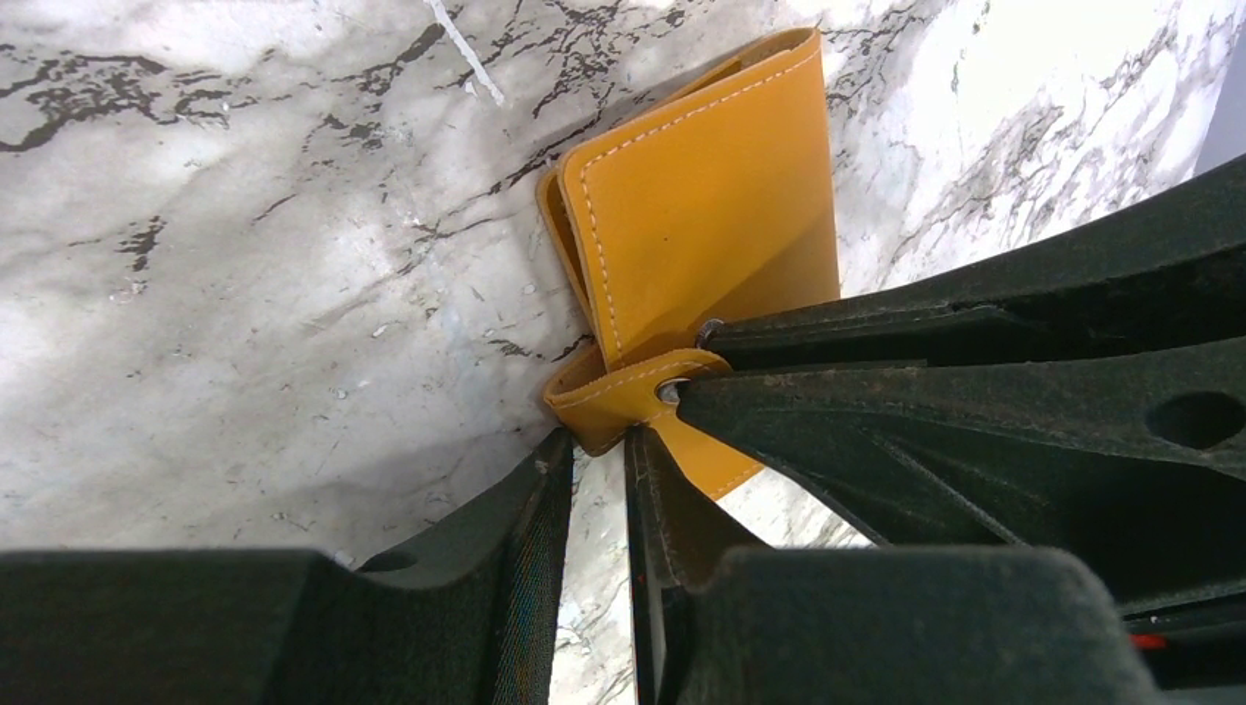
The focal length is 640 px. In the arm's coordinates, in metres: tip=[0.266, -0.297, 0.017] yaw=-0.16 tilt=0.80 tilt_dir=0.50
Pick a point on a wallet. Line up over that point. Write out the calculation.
Wallet: pixel (685, 201)
Spot straight below the gripper: (597, 439)
Offset right in the picture ≈ 0.012 m
Offset up in the picture ≈ 0.055 m
Picture right, in the arm's axes = (cos(yaw), sin(yaw)) = (cos(-0.16), sin(-0.16)) = (0.987, -0.159)
Picture up, in the arm's axes = (-sin(yaw), cos(yaw)) = (0.159, 0.987)
Move = offset right · picture right + offset up · picture up = 0.012 · (0.987, -0.159) + 0.055 · (0.159, 0.987) = (0.021, 0.052) m
Target = tip + move = (0.266, -0.297) + (0.021, 0.052) = (0.287, -0.245) m
Length of the move = √(0.021² + 0.052²) = 0.056 m
Lined up before moving (within 0.02 m)? 0.056 ≥ 0.02, so no
